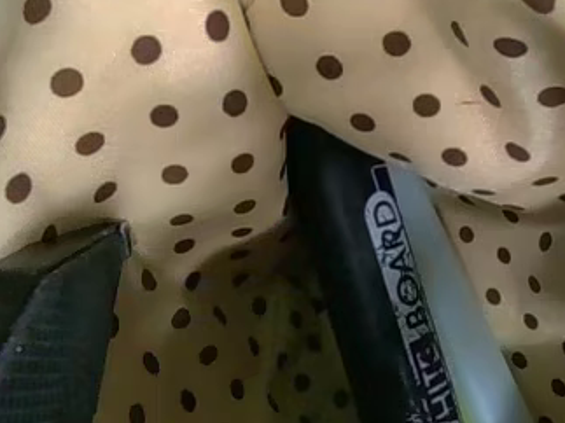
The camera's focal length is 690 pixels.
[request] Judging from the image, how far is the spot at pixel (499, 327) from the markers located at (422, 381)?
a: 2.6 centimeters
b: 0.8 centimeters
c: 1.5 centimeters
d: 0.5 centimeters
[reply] a: 2.6 centimeters
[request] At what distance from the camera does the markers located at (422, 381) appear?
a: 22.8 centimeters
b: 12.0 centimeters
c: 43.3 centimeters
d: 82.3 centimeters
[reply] b: 12.0 centimeters
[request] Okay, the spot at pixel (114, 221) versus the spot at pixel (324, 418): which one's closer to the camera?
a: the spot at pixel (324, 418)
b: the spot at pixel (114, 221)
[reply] b: the spot at pixel (114, 221)
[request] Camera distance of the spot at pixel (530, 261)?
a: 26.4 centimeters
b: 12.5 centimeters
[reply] b: 12.5 centimeters
